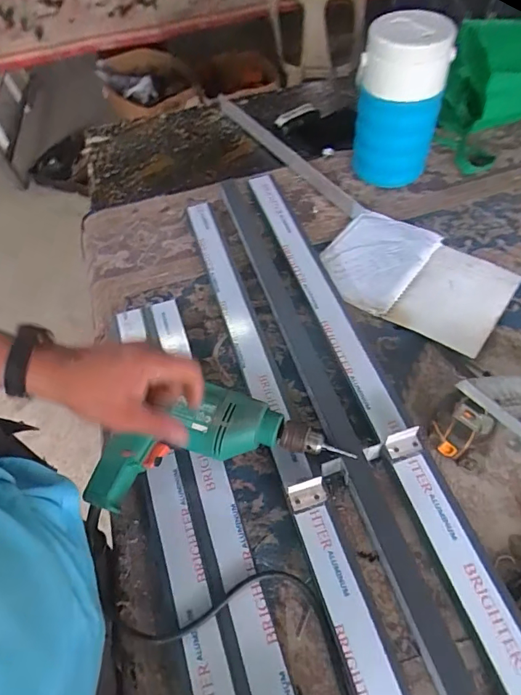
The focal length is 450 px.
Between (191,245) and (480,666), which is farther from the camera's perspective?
(191,245)

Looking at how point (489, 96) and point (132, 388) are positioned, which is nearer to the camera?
point (132, 388)

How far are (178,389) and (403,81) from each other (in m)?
0.64

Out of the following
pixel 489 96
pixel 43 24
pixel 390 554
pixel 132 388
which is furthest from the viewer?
pixel 43 24

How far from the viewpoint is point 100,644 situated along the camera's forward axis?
420 mm

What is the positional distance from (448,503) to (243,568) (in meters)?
0.23

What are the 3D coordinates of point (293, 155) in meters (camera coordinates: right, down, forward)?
(0.068, -0.394, 0.931)

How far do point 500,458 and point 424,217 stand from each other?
460 mm

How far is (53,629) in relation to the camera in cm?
34.6

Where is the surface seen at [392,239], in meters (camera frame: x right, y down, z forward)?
(0.228, -0.185, 0.775)

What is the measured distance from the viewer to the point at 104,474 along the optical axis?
0.52 meters

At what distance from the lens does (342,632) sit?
1.424 ft

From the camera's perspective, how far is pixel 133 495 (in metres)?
0.55

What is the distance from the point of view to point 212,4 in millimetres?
1811

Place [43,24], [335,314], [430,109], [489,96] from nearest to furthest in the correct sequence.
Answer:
[335,314] → [430,109] → [489,96] → [43,24]

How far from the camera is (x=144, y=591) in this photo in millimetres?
491

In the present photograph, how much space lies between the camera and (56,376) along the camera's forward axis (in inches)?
15.59

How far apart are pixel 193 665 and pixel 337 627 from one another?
145mm

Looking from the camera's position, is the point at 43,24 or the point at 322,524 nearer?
the point at 322,524

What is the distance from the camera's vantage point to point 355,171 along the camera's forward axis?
2.962 feet

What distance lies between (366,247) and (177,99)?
1672mm

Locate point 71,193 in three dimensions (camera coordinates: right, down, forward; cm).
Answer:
(-91.8, -74.7, 221.1)

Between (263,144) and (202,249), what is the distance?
1.167 feet
